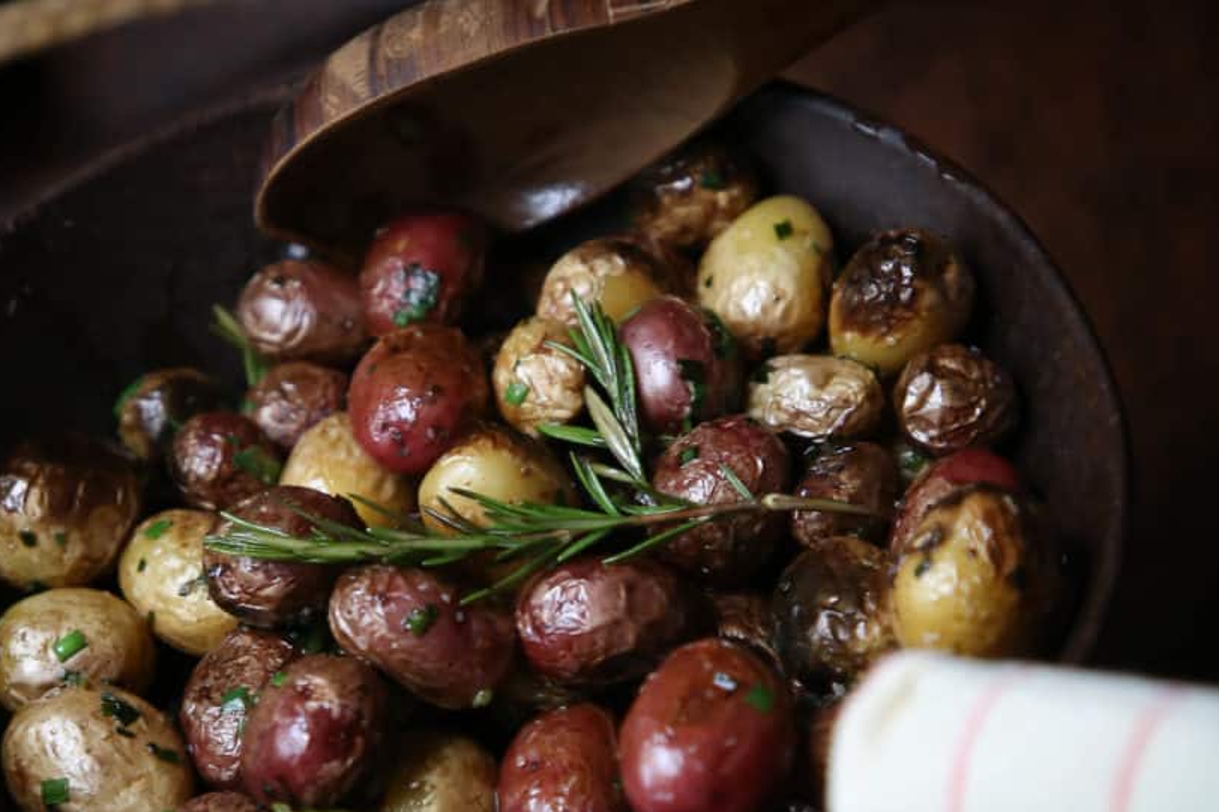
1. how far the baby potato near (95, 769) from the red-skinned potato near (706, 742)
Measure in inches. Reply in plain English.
Somewhere around 5.1 inches.
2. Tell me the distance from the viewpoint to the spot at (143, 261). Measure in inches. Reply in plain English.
Roughly 19.8 inches.
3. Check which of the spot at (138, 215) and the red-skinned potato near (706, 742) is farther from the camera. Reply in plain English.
The farther one is the spot at (138, 215).
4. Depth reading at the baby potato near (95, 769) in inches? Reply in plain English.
Close to 16.2 inches.
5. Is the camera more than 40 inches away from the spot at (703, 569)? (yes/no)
no
